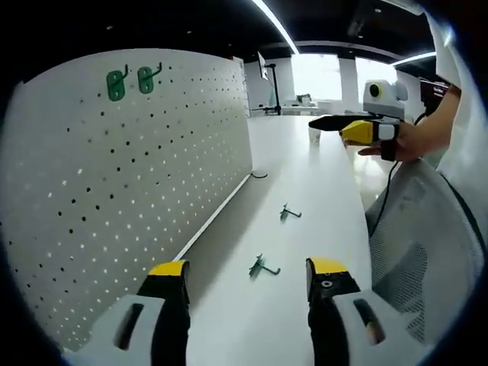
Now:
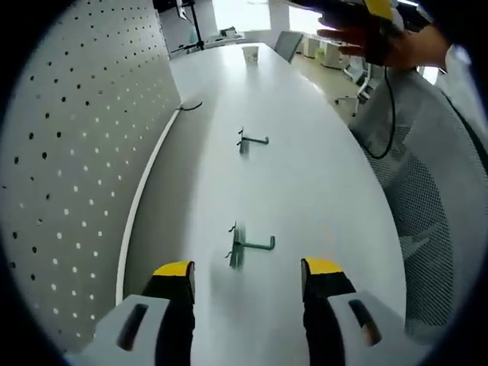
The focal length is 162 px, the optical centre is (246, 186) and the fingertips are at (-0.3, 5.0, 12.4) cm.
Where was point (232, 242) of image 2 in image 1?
[255, 262]
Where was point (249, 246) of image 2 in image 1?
[264, 268]
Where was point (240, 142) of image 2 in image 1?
[282, 212]
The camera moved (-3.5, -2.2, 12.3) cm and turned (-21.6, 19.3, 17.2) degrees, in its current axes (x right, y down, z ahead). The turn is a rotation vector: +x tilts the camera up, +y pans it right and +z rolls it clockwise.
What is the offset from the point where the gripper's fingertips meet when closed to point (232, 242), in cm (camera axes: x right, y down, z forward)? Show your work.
Same point in image 1: (255, 262)
Lens distortion: too large to triangulate
Estimated depth: about 13.6 cm
Right of the camera: about -1.2 cm
Down from the camera: about 4.9 cm
Offset = (right, down, depth) - fingertips = (-1.2, 4.9, 13.6) - (-0.3, 5.0, 12.4) = (-0.9, -0.1, 1.2) cm
Is that point where the fingertips would close? maybe
